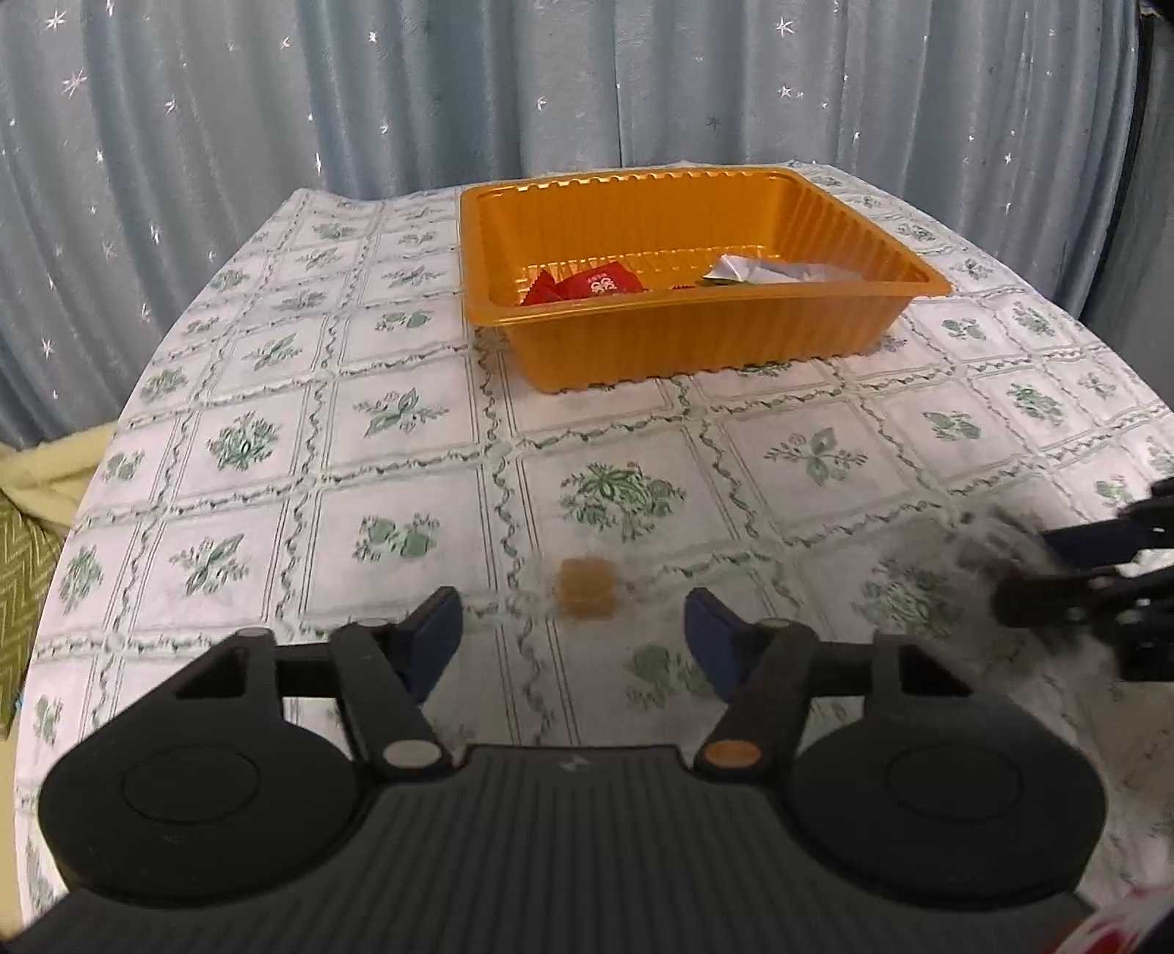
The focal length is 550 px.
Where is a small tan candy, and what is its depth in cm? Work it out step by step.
Location: (585, 589)
Edges: (585, 556), (585, 621)
Size in the image = 621 - 556 = 65 px
Physical size ≈ 2.5 cm
Depth = focal length * physical size / size in the image = 550 * 2.5 / 65 = 21.2 cm
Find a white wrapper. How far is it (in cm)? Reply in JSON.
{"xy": [742, 271], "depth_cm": 34.6}
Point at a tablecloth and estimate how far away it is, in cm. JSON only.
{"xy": [366, 470], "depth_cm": 26.0}
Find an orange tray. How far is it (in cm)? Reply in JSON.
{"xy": [704, 323], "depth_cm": 26.0}
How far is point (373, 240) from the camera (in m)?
0.483
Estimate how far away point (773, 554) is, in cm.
21.4
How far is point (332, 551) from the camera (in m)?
0.225
